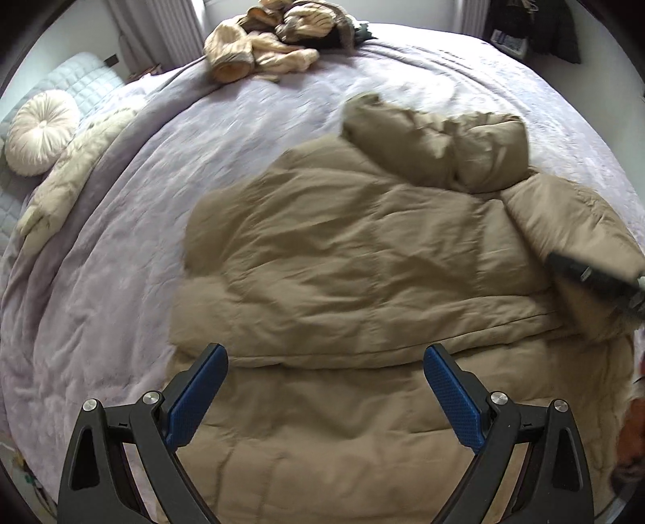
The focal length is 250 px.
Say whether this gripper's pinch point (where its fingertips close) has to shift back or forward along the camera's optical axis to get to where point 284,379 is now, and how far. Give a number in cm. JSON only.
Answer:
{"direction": "forward", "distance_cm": 3.9}

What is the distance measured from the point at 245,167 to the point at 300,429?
30.7cm

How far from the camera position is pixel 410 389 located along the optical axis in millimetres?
162

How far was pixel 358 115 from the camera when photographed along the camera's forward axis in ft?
0.728

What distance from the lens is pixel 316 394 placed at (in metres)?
0.166

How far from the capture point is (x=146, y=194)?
329mm

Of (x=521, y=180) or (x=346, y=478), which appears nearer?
(x=346, y=478)

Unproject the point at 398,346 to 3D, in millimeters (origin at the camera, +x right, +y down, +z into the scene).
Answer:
(53, 51, 169)

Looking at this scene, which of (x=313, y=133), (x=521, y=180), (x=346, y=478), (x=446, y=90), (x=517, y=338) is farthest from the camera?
(x=446, y=90)

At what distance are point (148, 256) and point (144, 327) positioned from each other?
0.099 m

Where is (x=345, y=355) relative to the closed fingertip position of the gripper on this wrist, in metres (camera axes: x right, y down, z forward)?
(0.015, 0.021, 0.038)

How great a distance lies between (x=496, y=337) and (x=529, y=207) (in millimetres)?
144

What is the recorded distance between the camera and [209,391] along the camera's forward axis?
89 mm

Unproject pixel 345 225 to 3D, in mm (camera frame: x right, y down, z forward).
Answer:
(16, -39, 191)

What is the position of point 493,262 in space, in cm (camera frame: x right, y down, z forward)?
(14.4, -1.1, 17.9)

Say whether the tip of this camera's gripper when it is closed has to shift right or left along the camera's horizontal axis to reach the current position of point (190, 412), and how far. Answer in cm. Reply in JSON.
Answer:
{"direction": "left", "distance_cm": 4.8}

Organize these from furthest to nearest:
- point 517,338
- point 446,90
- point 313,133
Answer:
point 446,90 > point 313,133 > point 517,338

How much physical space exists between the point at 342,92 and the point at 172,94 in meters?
0.408

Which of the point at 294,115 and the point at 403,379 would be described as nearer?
the point at 403,379

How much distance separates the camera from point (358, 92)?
0.366 metres

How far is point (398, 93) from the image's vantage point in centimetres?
35.9

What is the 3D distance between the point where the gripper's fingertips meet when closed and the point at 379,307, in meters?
0.062

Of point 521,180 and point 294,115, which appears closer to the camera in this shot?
point 521,180

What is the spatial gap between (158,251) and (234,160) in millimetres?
164

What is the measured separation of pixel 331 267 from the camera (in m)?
0.184

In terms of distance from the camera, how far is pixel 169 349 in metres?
0.215

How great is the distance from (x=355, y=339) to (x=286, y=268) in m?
0.074
